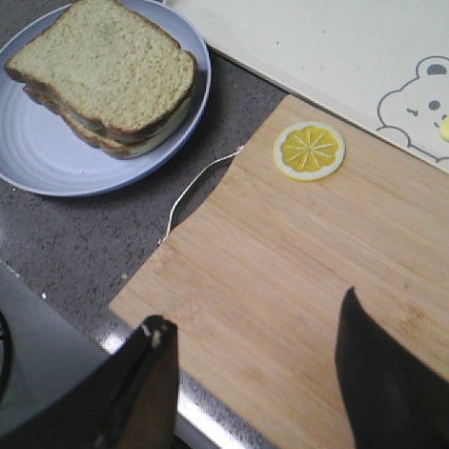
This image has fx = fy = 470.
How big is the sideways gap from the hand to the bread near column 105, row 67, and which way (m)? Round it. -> 0.12 meters to the left.
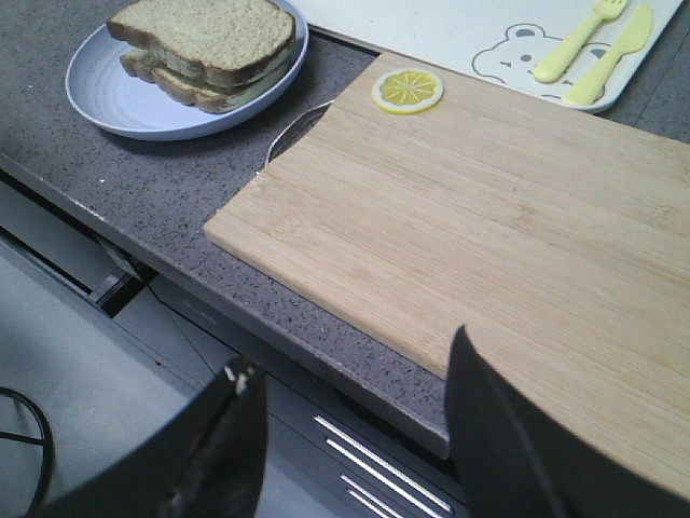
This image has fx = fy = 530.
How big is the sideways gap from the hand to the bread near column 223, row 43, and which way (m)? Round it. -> 0.11 meters to the left.
